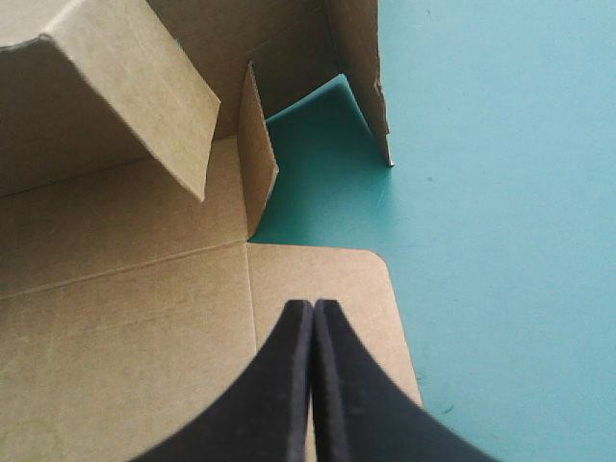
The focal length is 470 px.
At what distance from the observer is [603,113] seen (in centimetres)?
35.0

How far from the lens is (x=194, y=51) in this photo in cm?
30.9

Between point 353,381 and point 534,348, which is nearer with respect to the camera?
point 353,381

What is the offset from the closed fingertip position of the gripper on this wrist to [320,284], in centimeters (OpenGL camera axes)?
(0.8, -2.1, -20.8)

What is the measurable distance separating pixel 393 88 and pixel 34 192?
317 mm

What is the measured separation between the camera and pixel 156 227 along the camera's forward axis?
0.375 metres

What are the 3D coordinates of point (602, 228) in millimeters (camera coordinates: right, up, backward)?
(192, -13, -313)

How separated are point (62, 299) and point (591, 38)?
1.503ft

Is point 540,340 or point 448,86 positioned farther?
point 448,86

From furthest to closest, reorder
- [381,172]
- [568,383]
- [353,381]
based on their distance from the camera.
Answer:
[381,172] > [568,383] > [353,381]

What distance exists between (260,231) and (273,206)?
0.023m

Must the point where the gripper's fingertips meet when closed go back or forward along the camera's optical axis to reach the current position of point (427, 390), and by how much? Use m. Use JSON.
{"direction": "forward", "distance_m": 0.167}

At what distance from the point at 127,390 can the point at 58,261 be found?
123 millimetres

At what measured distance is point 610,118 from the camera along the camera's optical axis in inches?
13.64

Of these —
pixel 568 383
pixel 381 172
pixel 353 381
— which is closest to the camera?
pixel 353 381

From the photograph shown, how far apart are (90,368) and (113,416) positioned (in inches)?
1.52

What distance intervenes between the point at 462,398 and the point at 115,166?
0.316m

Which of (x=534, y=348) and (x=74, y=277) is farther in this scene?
(x=74, y=277)

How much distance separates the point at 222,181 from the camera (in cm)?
38.2

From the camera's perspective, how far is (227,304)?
336mm

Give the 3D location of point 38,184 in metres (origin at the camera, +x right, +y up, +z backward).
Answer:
(-0.223, 0.020, -0.399)

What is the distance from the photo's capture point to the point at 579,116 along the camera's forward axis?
352 mm

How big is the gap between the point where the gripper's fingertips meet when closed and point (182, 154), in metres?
0.170

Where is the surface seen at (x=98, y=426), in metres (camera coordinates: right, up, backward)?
(-0.136, -0.143, -0.314)

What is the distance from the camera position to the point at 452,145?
360mm

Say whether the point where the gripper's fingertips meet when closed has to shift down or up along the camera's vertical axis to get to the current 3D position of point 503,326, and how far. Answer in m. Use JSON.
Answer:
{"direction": "down", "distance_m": 0.041}

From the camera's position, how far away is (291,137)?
391mm
